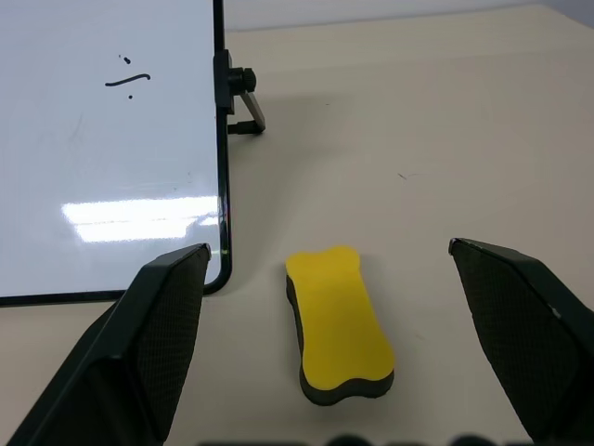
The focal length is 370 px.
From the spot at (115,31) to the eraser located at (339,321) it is 201 mm.
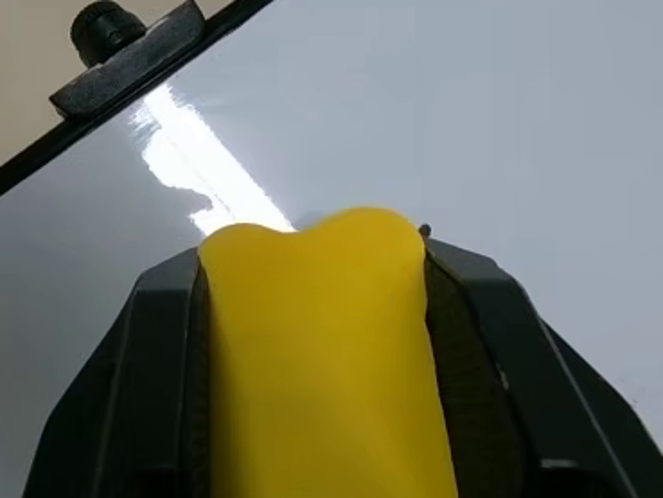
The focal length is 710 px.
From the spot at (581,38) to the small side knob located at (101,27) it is 87 mm.
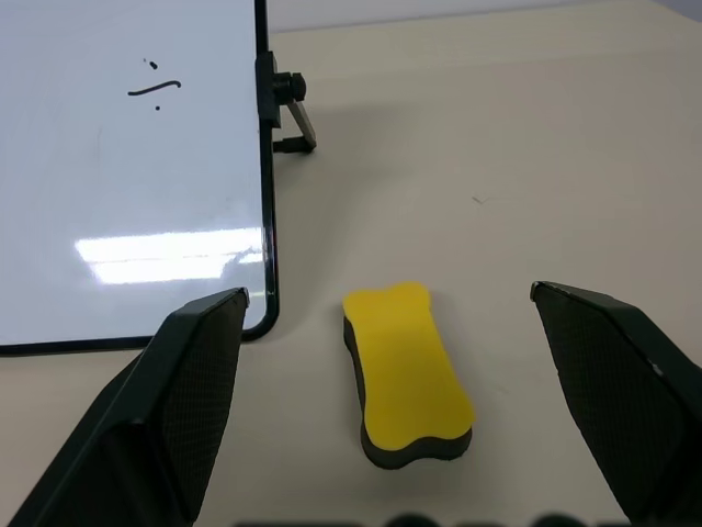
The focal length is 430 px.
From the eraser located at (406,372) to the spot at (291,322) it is 65 mm.
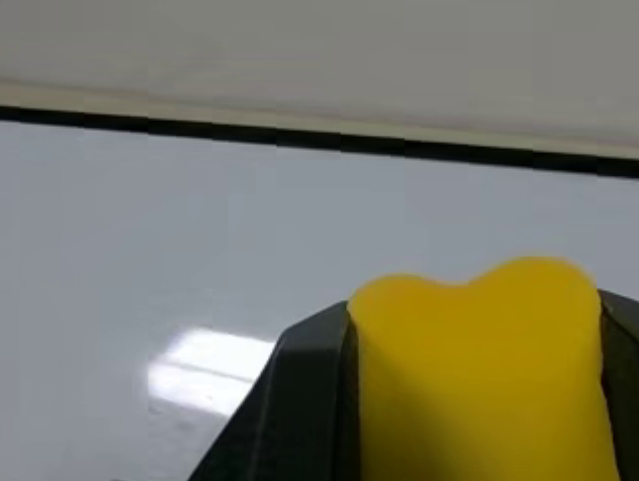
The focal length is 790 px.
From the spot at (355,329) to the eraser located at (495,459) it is 22 mm.
